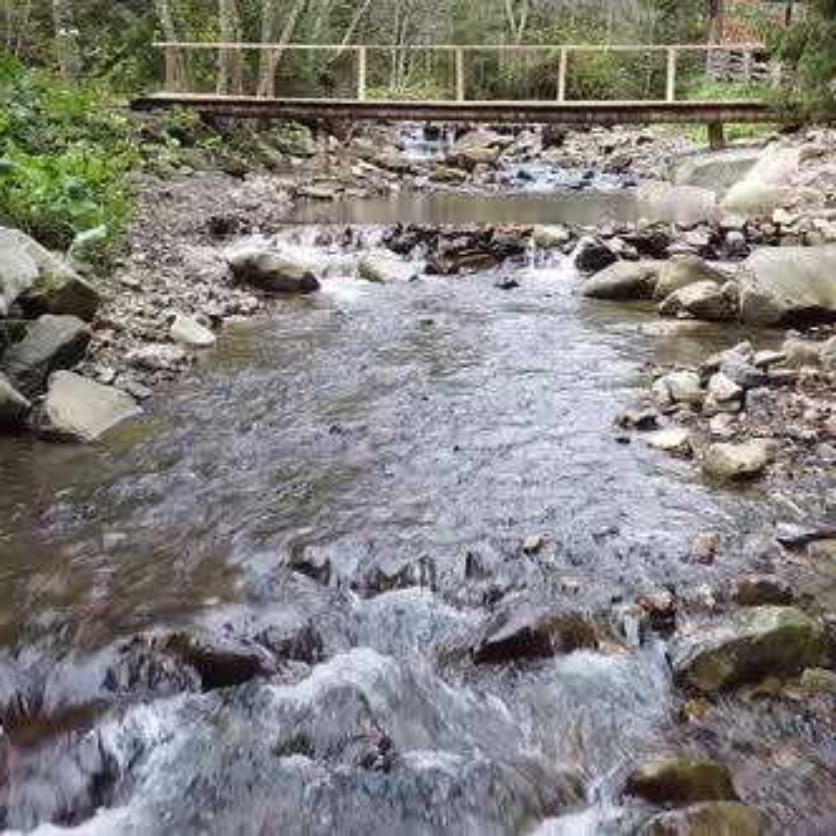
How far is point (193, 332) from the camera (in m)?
7.91
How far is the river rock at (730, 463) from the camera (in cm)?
516.4
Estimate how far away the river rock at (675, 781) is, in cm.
296.7
